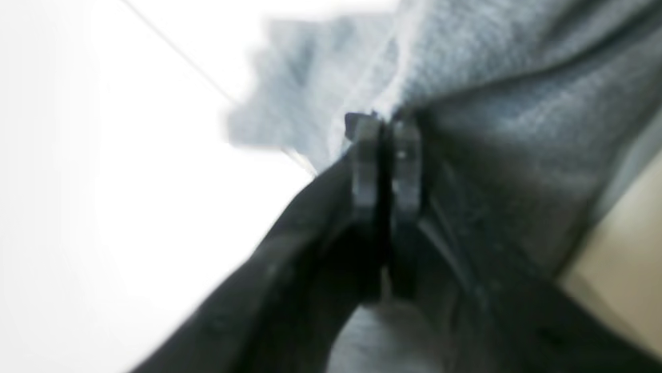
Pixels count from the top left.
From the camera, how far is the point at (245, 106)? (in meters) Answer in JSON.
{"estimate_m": 0.253}
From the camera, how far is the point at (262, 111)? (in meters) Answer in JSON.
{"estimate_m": 0.242}
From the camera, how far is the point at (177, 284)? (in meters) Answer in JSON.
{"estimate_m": 0.268}
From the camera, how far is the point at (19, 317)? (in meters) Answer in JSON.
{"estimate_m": 0.309}
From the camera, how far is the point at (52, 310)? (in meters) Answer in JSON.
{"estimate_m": 0.300}
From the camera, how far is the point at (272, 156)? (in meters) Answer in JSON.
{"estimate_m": 0.250}
